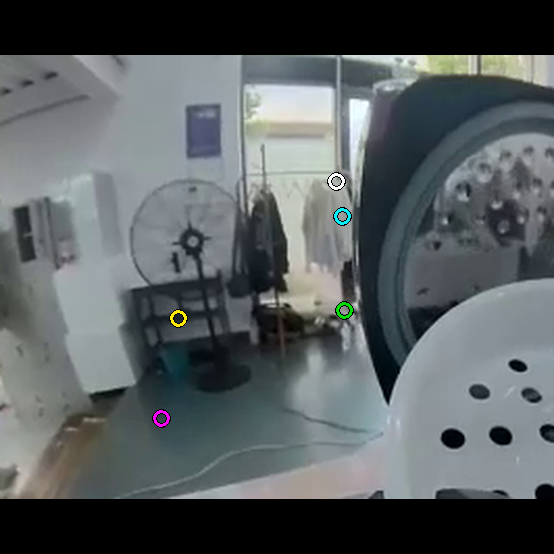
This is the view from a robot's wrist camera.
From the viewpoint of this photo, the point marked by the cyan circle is 8.9 ft away.
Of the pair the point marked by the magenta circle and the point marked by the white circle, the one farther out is the point marked by the white circle.
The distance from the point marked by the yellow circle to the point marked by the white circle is 5.9 ft.
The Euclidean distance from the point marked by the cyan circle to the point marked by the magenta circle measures 6.7 ft.
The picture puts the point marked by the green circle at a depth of 9.5 ft.
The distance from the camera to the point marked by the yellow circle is 9.5 ft.
